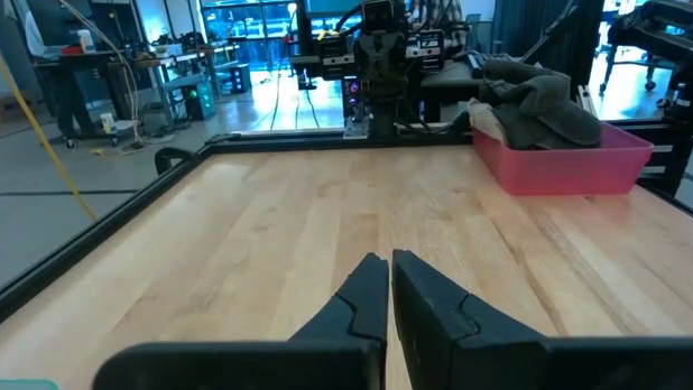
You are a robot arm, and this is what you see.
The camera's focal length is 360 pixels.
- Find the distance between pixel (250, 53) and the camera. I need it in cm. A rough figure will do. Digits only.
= 504
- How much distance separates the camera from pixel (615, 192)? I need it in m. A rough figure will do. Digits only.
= 0.49
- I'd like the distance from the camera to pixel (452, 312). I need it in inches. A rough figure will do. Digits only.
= 3
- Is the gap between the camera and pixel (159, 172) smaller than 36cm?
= No.
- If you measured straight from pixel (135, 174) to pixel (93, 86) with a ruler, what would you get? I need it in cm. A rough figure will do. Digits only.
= 192
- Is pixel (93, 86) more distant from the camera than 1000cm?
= No.
